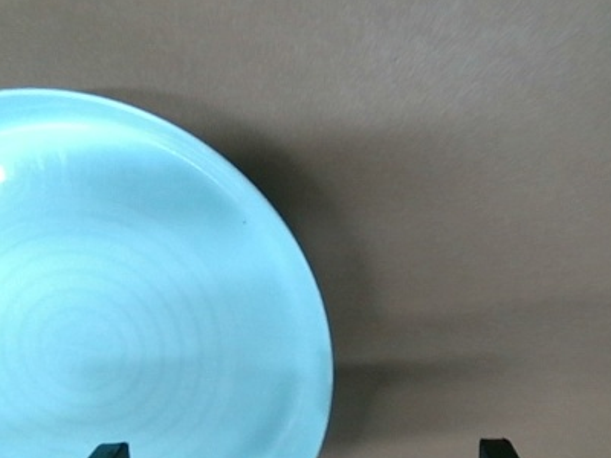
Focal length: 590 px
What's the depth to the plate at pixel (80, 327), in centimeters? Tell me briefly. Its depth is about 22.4 centimetres.
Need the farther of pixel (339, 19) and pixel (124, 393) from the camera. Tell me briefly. Looks like pixel (124, 393).
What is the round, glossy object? It's a light blue plate.
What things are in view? A plate on a brownish surface, and two dark gripper tips.
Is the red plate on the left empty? It's empty, but it's light blue, not red.
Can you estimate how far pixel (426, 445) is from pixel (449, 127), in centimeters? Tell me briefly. About 12.0 centimetres, straight-line.
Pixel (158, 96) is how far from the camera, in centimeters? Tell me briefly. 20.6 centimetres, roughly.
